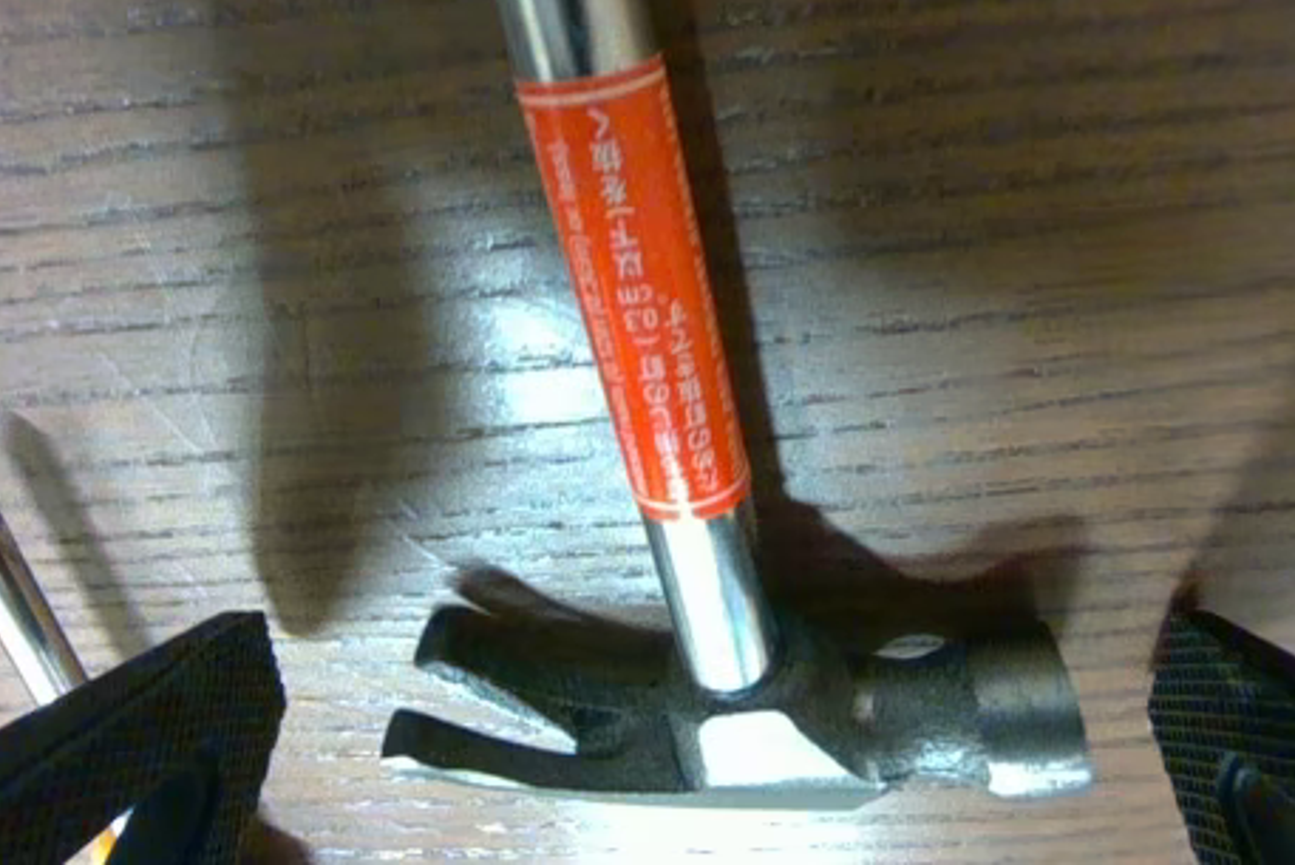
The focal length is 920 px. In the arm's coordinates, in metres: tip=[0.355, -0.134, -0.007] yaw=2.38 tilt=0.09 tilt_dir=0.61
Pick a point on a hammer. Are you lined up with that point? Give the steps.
Hammer: at (763, 721)
Spot straight below the gripper: (706, 688)
Gap right in the picture ≈ 0.006 m
Gap up in the picture ≈ 0.007 m (measured parallel to the ground, though from here the point appears below the landing spot)
Picture right, in the arm's axes = (cos(yaw), sin(yaw)) = (cos(2.38), sin(2.38)) = (-0.724, 0.690)
Picture up, in the arm's axes = (-sin(yaw), cos(yaw)) = (-0.690, -0.724)
Move = gap right × picture right + gap up × picture up = 0.006 × (-0.724, 0.690) + 0.007 × (-0.690, -0.724) = (-0.009, -0.001) m
Goal = tip + move = (0.355, -0.134) + (-0.009, -0.001) = (0.346, -0.135) m
Length of the move = √((-0.009)² + (-0.001)²) = 0.009 m
Lined up (within 0.02 m)? 0.009 < 0.02, so yes
